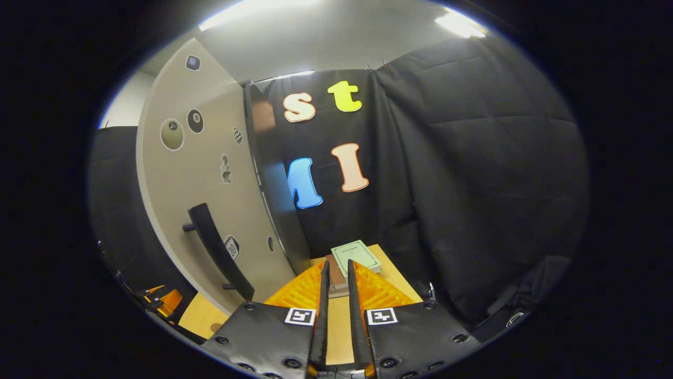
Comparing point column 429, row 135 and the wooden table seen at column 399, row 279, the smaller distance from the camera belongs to the wooden table seen at column 399, row 279.
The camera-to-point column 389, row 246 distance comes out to 1050 millimeters.
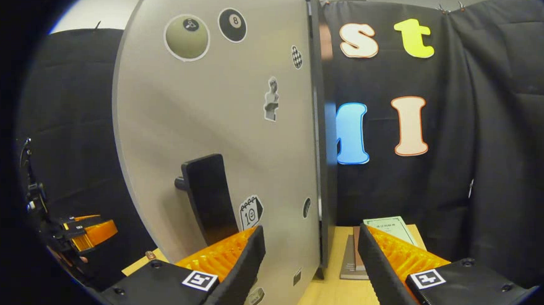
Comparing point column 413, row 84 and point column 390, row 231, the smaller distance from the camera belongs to point column 390, row 231.
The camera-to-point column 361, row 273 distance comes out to 486 millimeters.
